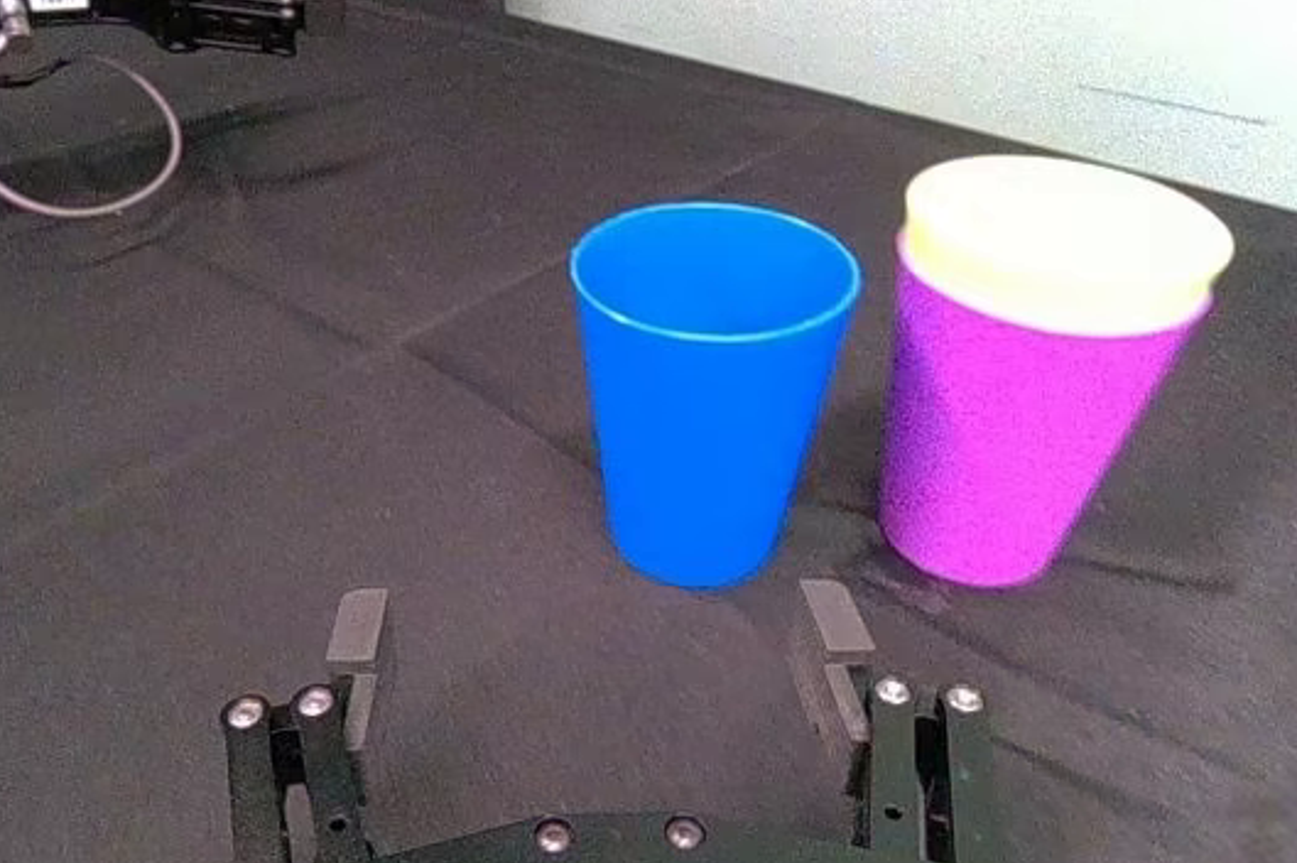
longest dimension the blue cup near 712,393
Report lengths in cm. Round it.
about 9 cm
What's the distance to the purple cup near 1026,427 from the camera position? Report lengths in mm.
about 206 mm
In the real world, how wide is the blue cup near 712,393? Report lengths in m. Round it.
about 0.06 m
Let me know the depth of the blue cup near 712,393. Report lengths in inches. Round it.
about 8 in
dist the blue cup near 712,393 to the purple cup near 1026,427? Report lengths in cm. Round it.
about 7 cm
